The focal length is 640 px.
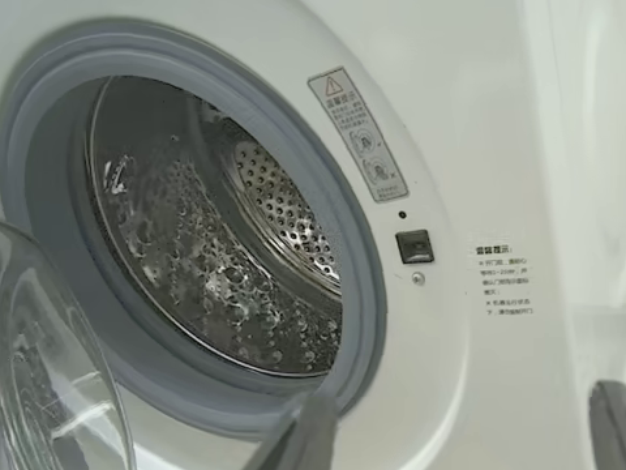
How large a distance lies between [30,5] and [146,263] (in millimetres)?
260

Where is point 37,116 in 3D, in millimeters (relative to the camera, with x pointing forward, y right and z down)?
(500, -181, -77)

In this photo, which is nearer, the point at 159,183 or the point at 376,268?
the point at 376,268

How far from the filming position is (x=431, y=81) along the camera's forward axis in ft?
1.101

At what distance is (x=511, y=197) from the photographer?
1.111 ft

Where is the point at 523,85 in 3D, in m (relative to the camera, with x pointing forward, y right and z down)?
(0.312, 0.101, -0.073)

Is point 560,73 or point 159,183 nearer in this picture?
point 560,73

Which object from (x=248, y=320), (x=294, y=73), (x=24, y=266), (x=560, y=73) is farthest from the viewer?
(x=248, y=320)

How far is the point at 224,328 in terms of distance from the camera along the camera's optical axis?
658 millimetres

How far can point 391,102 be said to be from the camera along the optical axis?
0.352m

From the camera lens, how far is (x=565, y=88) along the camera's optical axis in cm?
34.8

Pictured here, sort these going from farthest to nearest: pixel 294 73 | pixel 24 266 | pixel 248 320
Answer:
pixel 248 320, pixel 24 266, pixel 294 73

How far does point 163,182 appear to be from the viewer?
2.230 feet

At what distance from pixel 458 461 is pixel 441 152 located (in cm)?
22.5

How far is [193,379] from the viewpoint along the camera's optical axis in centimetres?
60.1

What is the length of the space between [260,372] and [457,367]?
0.228 m

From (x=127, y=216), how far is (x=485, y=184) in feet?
1.321

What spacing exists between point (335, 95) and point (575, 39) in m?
0.146

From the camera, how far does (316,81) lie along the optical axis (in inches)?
15.17

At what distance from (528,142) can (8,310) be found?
0.317 m

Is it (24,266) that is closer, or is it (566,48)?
(566,48)

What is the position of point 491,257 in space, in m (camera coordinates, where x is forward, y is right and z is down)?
(0.358, 0.099, 0.012)

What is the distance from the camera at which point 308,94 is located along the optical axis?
39.2 cm
